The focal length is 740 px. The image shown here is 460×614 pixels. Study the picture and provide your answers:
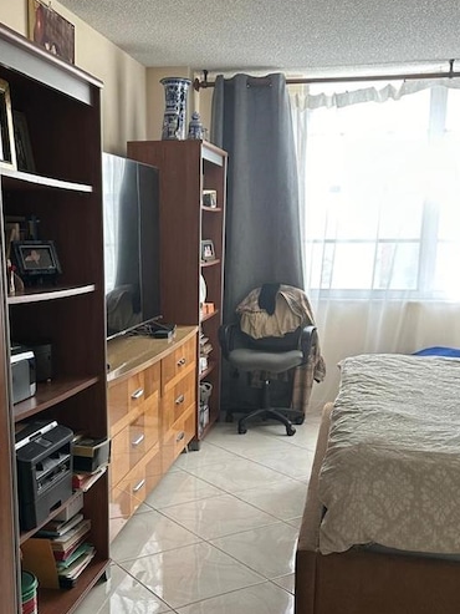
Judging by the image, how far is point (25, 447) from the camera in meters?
2.13

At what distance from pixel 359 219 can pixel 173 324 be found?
5.61 ft

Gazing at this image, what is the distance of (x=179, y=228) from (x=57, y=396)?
2.23m

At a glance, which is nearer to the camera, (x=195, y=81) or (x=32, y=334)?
(x=32, y=334)

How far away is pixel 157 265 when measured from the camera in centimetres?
429

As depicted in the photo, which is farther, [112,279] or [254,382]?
[254,382]

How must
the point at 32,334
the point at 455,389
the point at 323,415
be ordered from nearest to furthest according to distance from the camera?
1. the point at 32,334
2. the point at 455,389
3. the point at 323,415

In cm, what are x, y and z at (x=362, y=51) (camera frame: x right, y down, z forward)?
(77, -149, 467)

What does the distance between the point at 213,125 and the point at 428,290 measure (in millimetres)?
1869

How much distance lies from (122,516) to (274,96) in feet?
10.4

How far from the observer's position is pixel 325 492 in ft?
6.89

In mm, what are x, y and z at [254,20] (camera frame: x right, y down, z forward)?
(112, -1425, 3939)

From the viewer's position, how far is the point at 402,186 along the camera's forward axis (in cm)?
525

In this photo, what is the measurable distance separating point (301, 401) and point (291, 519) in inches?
70.1

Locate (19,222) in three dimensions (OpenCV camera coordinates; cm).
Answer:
(-70, -28, 245)

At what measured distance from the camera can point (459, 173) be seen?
520cm

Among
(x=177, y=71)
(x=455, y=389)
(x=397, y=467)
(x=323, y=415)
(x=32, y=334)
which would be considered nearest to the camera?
(x=397, y=467)

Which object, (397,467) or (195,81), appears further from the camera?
(195,81)

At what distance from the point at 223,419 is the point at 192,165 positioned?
184 cm

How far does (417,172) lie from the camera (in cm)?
524

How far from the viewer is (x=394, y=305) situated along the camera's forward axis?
5.35 meters

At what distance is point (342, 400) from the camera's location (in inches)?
113

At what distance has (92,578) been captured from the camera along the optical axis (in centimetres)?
260
